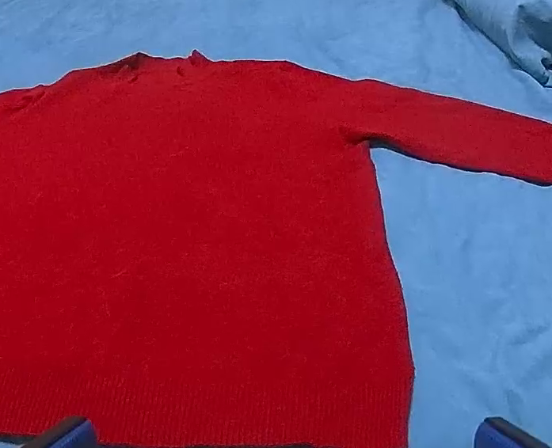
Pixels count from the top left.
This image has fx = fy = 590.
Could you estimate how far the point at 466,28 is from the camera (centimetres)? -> About 91.3 cm from the camera.
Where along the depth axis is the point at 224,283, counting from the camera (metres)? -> Somewhere near 0.389 m.
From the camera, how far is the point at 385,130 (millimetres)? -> It's about 572 mm away.
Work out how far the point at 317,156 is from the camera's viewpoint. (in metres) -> 0.532 m.
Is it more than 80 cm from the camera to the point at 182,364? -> no
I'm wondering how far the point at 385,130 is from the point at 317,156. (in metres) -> The distance is about 0.086 m.
